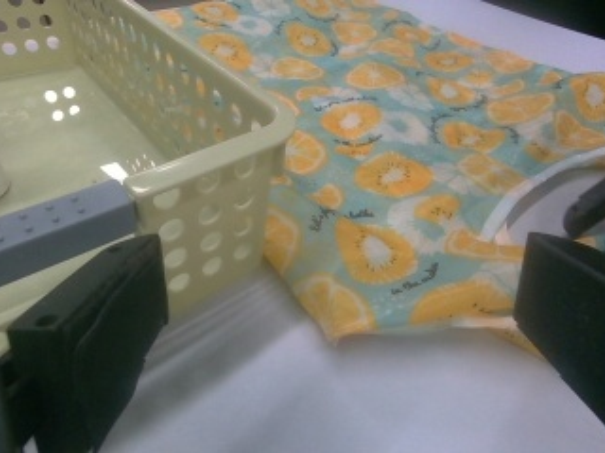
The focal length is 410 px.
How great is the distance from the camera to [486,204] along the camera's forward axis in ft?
0.78

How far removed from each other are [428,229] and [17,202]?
221 mm

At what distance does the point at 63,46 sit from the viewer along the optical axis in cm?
31.8

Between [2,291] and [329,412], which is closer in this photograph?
[329,412]

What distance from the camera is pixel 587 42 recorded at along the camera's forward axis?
1.641 feet

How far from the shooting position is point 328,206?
23.2 centimetres

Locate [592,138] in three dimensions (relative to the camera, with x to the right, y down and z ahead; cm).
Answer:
(22.2, -6.7, 31.3)

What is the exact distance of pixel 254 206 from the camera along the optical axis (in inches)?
6.41

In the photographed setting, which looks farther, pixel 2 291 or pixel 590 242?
pixel 590 242

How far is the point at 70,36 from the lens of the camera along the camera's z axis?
317 millimetres

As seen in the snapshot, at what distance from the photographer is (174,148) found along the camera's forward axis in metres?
0.24

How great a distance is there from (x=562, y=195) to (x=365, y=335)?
0.597 feet

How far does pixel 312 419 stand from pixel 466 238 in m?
0.12

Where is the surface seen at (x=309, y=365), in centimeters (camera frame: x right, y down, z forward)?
(0.3, 5.8, 17.0)

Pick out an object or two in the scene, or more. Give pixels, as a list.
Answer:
- pale yellow perforated basket (212,142)

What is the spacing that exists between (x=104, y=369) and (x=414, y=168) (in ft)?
0.75

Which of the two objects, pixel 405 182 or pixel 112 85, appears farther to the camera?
pixel 112 85

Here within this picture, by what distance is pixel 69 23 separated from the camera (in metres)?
0.31
